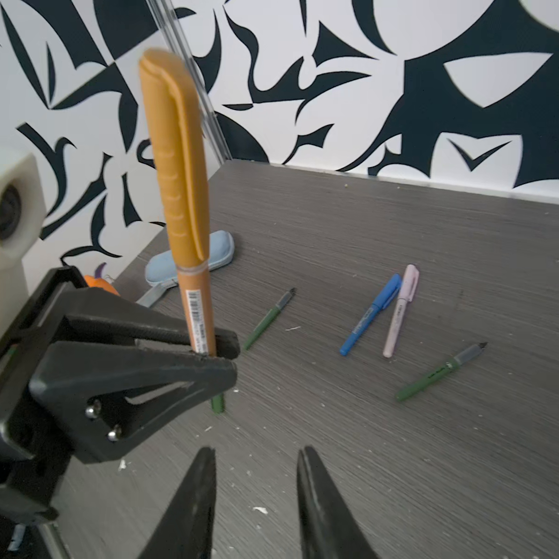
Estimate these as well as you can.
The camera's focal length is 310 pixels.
What's the approach distance from the fingertips to the blue pen at <382, 301>? -> 0.316 metres.
What is the forward (approach-axis) distance from the jaw tips to the pale pink pen at <410, 280>? -> 0.332 metres.
Distance between end-effector fingertips and the green pen at <475, 350>? -> 0.364 metres.
